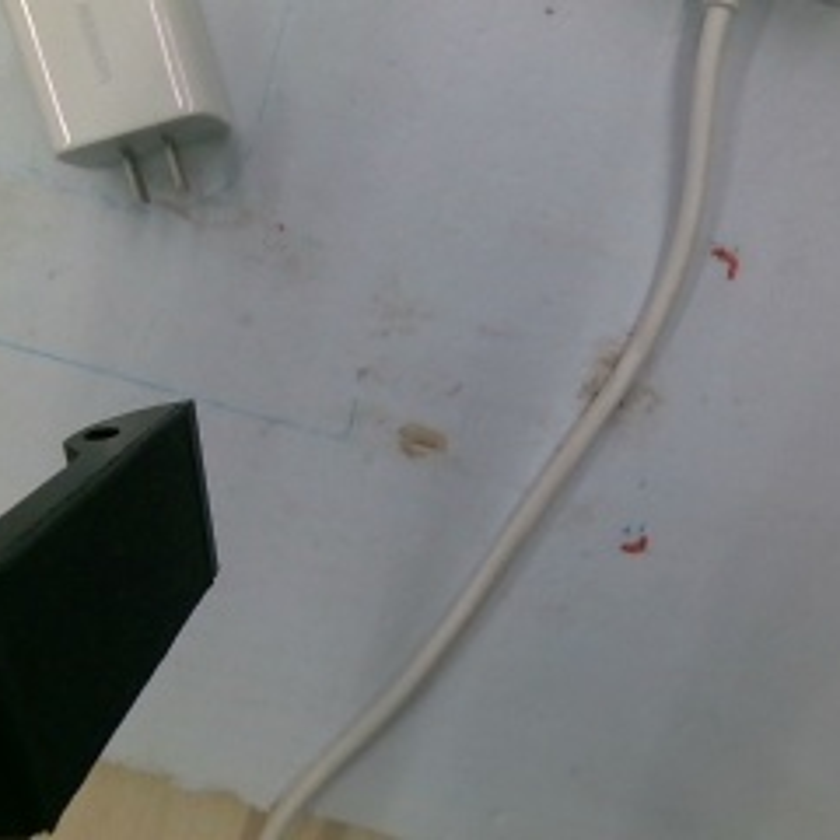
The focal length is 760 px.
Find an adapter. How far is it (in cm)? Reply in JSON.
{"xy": [117, 78], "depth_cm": 20.4}
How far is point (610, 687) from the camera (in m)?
0.264
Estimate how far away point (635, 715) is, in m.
0.266
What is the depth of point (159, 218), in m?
0.236
